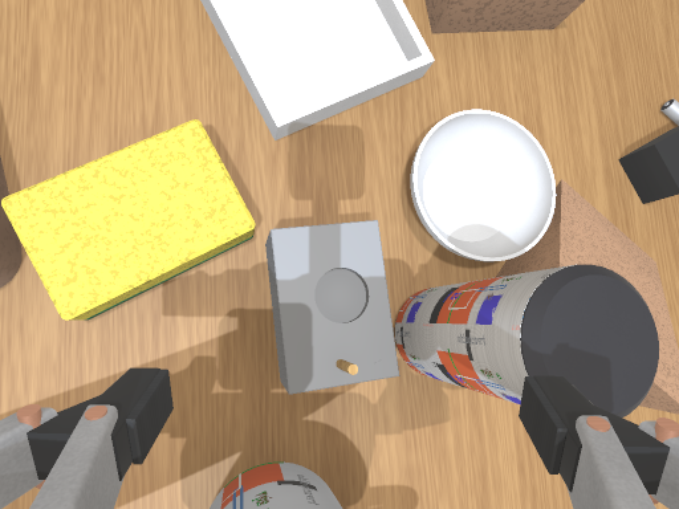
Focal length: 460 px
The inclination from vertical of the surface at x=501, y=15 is 0 deg.
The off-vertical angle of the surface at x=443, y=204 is 90 deg.
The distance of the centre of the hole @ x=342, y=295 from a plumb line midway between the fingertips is 3.7 cm.
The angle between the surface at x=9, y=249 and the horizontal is 90 deg.
